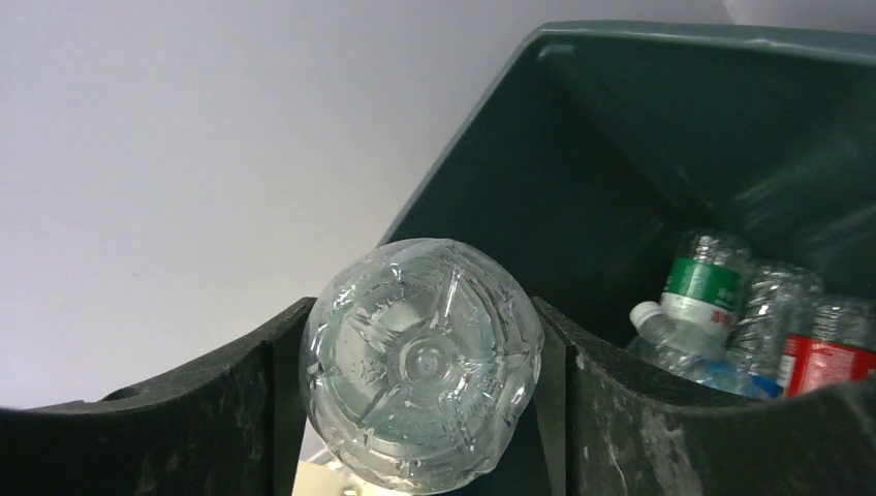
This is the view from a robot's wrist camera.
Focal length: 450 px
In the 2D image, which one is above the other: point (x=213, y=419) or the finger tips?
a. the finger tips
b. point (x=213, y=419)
a
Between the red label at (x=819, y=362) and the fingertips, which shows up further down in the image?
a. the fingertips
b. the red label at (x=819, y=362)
b
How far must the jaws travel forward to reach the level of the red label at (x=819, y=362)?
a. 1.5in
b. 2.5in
b
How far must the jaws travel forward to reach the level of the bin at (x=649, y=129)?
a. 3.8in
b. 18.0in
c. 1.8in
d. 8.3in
d
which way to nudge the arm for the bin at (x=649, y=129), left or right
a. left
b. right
b
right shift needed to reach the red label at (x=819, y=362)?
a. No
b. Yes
b
